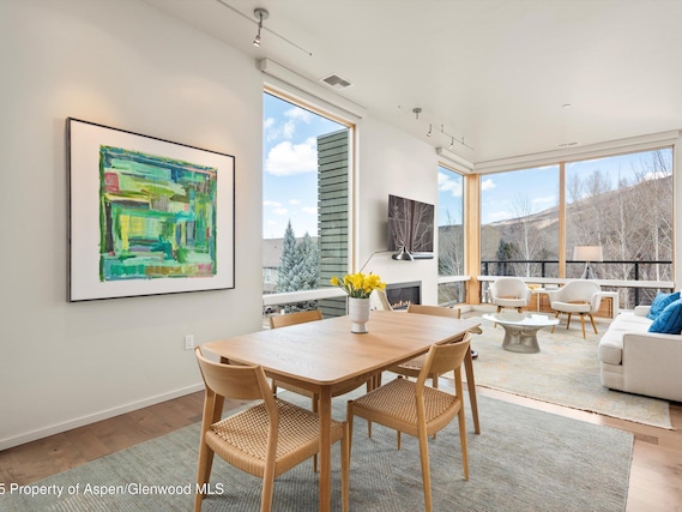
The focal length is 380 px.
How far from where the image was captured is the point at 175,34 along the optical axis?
2.96 metres

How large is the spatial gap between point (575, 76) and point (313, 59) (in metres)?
2.64

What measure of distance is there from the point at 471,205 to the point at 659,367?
516 centimetres

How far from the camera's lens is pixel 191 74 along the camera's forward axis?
3049 mm

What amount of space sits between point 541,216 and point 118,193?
6.76 meters

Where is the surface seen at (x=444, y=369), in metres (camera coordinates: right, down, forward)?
(0.48, 0.53, 1.76)

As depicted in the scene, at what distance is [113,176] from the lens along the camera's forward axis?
8.50ft

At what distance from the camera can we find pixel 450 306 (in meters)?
7.09

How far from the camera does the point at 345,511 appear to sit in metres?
1.58

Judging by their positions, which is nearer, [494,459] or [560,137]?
[494,459]

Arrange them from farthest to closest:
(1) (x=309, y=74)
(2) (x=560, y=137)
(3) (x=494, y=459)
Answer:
(2) (x=560, y=137) > (1) (x=309, y=74) > (3) (x=494, y=459)

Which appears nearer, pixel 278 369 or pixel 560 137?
pixel 278 369

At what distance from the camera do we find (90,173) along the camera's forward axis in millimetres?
2495

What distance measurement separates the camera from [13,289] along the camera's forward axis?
2.25 m

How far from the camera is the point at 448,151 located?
21.7 feet

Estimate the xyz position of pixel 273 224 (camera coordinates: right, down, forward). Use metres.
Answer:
(-0.67, -0.31, 3.84)

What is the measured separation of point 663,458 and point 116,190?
374cm

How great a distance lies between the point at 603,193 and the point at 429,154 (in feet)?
9.89

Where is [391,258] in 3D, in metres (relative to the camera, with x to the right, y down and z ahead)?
(0.71, 0.03, 5.31)

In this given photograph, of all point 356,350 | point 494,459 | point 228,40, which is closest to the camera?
point 356,350

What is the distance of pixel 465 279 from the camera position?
296 inches

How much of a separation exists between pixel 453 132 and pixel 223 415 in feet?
16.2

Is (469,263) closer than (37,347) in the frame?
No
